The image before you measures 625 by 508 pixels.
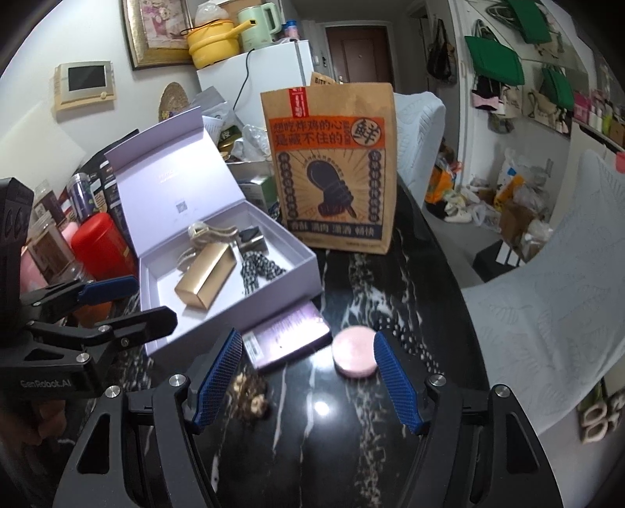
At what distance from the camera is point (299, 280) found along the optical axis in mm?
272

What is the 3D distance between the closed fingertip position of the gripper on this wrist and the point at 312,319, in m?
0.131

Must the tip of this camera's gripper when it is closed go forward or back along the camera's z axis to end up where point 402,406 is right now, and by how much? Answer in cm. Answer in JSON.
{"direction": "back", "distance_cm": 5.6}

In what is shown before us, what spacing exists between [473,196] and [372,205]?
181.6cm

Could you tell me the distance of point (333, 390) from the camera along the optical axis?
0.211 meters

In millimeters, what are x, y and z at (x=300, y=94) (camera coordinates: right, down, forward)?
(-8, -192, 219)

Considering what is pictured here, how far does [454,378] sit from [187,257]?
41.3 centimetres

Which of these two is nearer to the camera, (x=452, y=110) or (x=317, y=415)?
(x=317, y=415)

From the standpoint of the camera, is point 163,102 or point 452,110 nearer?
point 163,102

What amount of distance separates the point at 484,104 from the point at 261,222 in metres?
1.774

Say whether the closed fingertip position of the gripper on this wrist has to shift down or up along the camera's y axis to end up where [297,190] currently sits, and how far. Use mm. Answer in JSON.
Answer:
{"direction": "up", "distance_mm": 139}

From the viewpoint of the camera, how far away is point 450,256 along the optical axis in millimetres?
1283

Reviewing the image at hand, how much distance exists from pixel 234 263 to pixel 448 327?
31.2cm

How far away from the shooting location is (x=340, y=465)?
6.05 inches

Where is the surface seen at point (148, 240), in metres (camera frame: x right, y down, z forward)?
(-0.278, -0.045, 0.353)

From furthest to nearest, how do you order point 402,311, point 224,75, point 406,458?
point 224,75
point 402,311
point 406,458

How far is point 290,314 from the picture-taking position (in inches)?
10.54

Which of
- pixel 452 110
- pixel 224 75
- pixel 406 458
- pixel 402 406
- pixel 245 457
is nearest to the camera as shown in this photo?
pixel 402 406

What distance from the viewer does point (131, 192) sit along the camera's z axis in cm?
35.9

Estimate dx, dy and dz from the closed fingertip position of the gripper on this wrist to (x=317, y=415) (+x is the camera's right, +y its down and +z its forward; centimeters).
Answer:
(0.8, 10.2, 6.5)

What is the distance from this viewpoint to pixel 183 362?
9.06 inches

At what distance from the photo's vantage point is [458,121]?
1336 millimetres

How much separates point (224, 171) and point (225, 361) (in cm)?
41.0

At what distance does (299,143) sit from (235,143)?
10.93 inches

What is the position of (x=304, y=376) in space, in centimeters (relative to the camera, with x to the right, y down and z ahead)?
(-0.4, 11.1, 22.7)

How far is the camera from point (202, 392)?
6.9cm

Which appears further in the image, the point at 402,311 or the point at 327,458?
the point at 402,311
